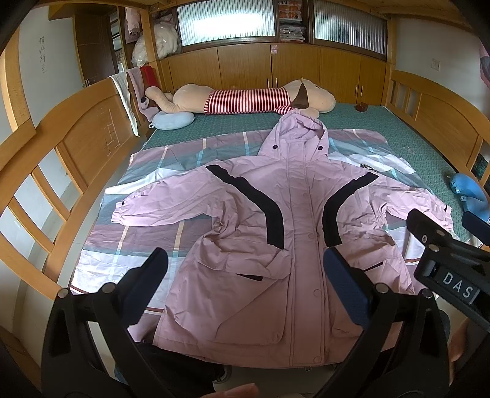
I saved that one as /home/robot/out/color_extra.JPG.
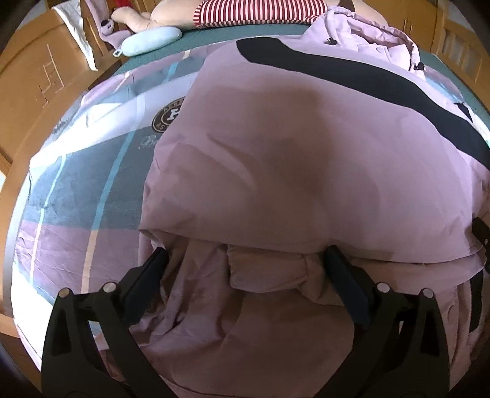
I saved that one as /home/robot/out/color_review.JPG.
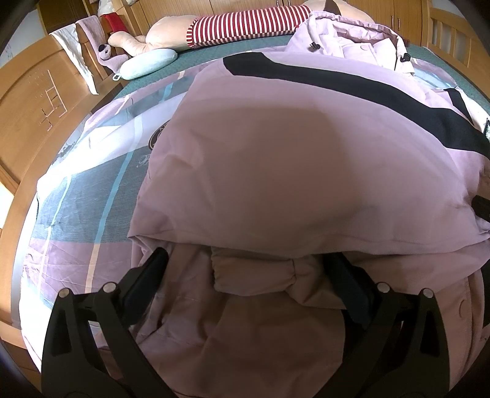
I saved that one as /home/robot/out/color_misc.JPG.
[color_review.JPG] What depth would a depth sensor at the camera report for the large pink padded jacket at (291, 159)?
~3.7 in
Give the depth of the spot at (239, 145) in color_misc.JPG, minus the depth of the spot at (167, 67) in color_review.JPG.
-9.7 in
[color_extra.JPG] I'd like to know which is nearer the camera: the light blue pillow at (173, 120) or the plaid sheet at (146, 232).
the plaid sheet
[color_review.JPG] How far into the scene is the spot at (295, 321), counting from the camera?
~3.2 in
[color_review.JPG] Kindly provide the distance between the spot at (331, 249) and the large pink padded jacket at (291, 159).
~2.1 in
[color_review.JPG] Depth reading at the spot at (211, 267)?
~3.7 in
